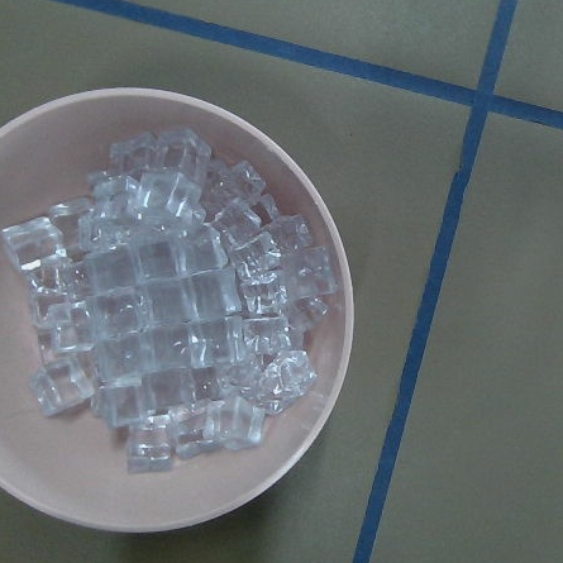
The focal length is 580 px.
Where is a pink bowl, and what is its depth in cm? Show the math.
Position in the image: (318, 420)
Endpoints: (155, 90), (155, 530)
Span in pixels = 530 - 90 = 440 px
Real span ≈ 19.9 cm
Distance from the camera = focal length · real span / span in pixels = 580 · 19.9 / 440 = 26.2 cm
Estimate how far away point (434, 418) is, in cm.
36.1
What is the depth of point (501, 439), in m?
0.36
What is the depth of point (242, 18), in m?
0.35
